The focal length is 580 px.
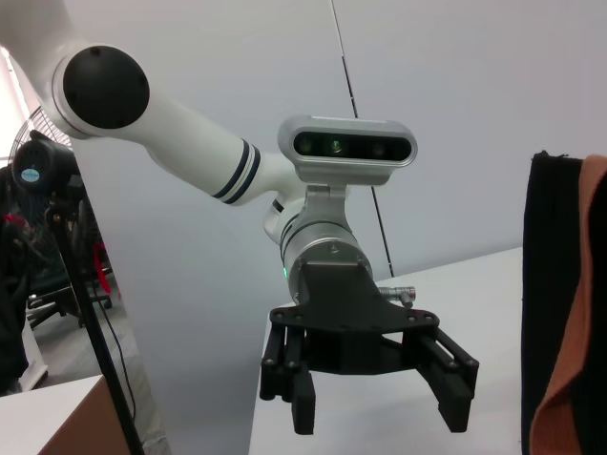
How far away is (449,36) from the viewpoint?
2.657ft

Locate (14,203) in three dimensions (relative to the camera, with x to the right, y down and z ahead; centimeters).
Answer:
(-109.2, -9.0, 222.1)

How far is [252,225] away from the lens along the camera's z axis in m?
0.856

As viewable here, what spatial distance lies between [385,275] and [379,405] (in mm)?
394

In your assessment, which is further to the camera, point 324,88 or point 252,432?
point 324,88

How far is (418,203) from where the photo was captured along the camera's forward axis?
85.2 cm

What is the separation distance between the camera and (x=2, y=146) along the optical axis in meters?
3.340

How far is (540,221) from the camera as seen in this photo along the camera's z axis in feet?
0.960

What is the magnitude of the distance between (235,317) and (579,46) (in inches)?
24.85

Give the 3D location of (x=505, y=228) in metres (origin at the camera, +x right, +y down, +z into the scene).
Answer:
(0.298, 0.001, 0.855)

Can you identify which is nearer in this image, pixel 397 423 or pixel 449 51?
pixel 397 423

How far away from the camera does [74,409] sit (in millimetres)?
1153

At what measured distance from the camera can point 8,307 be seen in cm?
190.8

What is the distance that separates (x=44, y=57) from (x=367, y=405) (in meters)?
0.372

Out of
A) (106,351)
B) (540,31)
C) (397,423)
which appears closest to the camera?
(397,423)

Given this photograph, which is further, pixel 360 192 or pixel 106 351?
pixel 106 351

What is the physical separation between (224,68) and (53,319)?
10.826ft

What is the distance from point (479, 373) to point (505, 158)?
16.68 inches

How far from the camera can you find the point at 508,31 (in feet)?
2.655

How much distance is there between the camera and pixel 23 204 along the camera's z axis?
7.378ft

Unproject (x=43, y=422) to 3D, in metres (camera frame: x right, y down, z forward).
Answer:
(-0.495, 0.371, 1.116)

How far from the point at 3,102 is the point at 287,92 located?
3.088 meters

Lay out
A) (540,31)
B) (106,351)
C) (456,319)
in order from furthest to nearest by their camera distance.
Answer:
(106,351) → (540,31) → (456,319)
